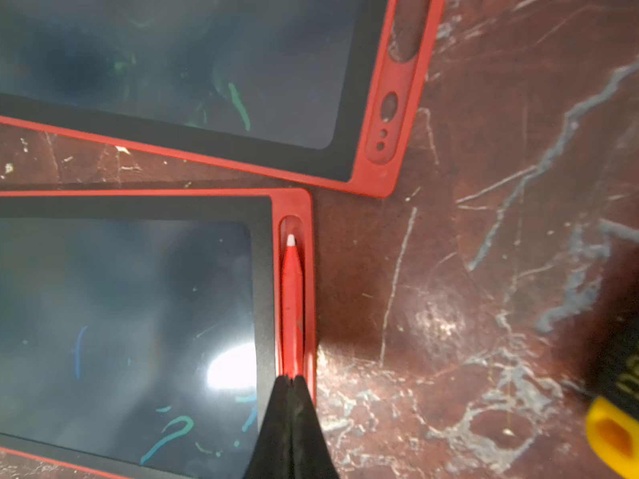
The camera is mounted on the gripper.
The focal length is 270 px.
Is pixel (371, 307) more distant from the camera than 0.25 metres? No
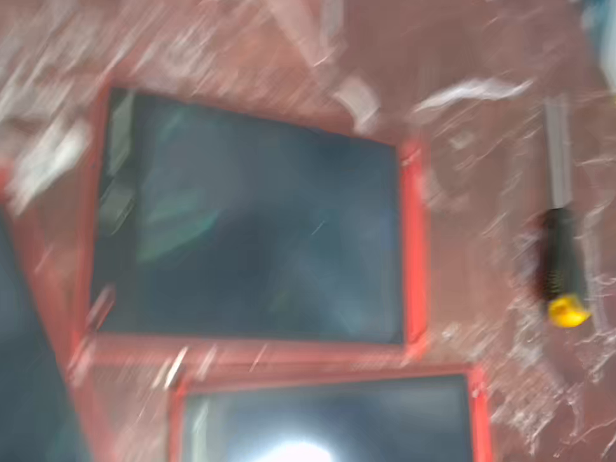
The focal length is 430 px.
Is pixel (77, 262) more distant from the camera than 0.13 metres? Yes
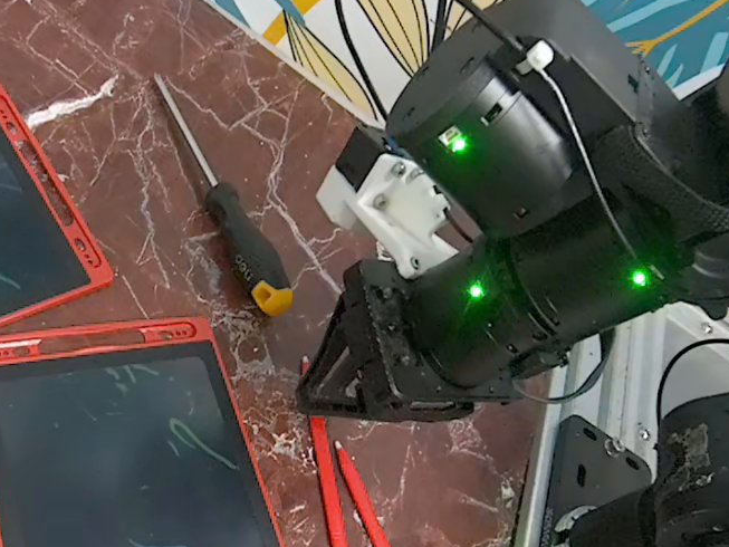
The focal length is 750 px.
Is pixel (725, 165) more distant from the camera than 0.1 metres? Yes
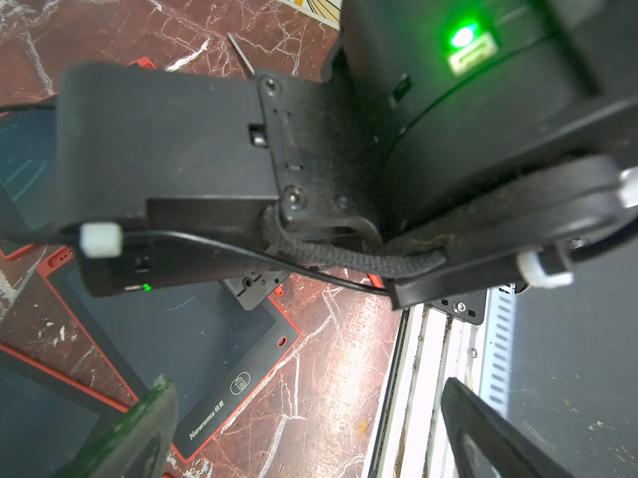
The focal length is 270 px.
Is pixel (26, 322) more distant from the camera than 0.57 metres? No
